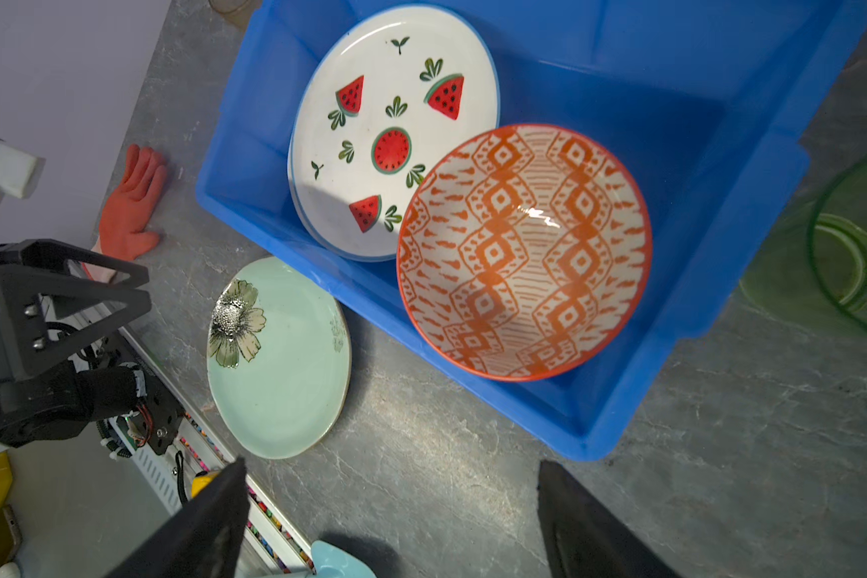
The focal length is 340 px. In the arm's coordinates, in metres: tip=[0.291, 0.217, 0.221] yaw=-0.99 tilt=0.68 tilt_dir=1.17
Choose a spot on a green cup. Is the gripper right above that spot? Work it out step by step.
Green cup: at (790, 276)
Where the gripper would land: (490, 374)
Gap right in the picture ≈ 0.186 m
Gap up in the picture ≈ 0.068 m
Picture right, in the arm's axes = (cos(yaw), sin(yaw)) = (cos(-0.99), sin(-0.99)) = (0.549, -0.836)
Picture up, in the arm's axes = (-sin(yaw), cos(yaw)) = (0.836, 0.549)
Move = gap right × picture right + gap up × picture up = 0.186 × (0.549, -0.836) + 0.068 × (0.836, 0.549) = (0.159, -0.118) m
New position = tip + move = (0.291, 0.217) + (0.159, -0.118) = (0.450, 0.099) m
Length of the move = √(0.159² + (-0.118)²) = 0.198 m
Lined up (within 0.02 m)? 0.198 ≥ 0.02, so no
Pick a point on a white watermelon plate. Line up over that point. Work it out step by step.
White watermelon plate: at (392, 130)
Where the gripper would land: (490, 374)
Gap right in the picture ≈ -0.075 m
Gap up in the picture ≈ 0.200 m
Picture right, in the arm's axes = (cos(yaw), sin(yaw)) = (cos(-0.99), sin(-0.99)) = (0.549, -0.836)
Picture up, in the arm's axes = (-sin(yaw), cos(yaw)) = (0.836, 0.549)
Move = gap right × picture right + gap up × picture up = -0.075 × (0.549, -0.836) + 0.200 × (0.836, 0.549) = (0.126, 0.172) m
New position = tip + move = (0.291, 0.217) + (0.126, 0.172) = (0.417, 0.389) m
Length of the move = √(0.126² + 0.172²) = 0.213 m
Lined up already (within 0.02 m)? 0.213 ≥ 0.02, so no
